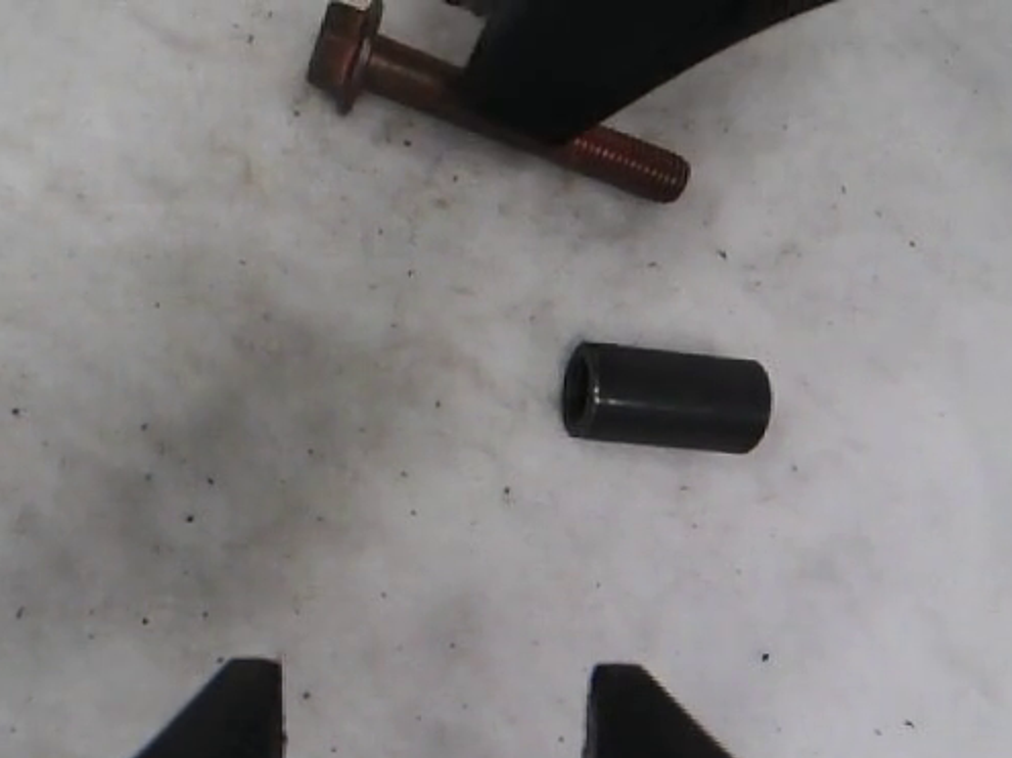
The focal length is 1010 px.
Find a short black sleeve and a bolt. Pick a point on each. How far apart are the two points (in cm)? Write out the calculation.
Short black sleeve: at (667, 399), depth ≈ 17.7 cm
Bolt: at (383, 68), depth ≈ 17.8 cm
Difference across the image ≈ 7.6 cm
Depth difference = 17.8 − 17.7 = 0.1 cm
Straight-line distance = √(difference across the image² + depth difference²) = √(7.6² + 0.1²) = 7.6 cm
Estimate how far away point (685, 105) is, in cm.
20.1
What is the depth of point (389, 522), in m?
0.179
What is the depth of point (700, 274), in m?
0.197
